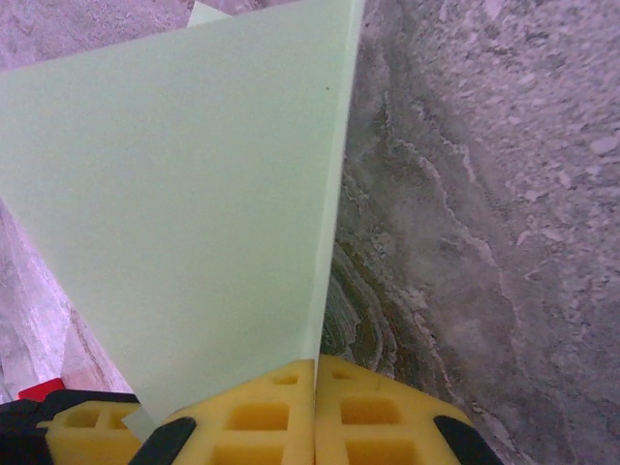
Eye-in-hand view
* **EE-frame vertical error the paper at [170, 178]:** 0.044 m up
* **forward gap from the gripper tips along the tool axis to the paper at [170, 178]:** 0.020 m
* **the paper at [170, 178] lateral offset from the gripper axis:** 0.035 m left
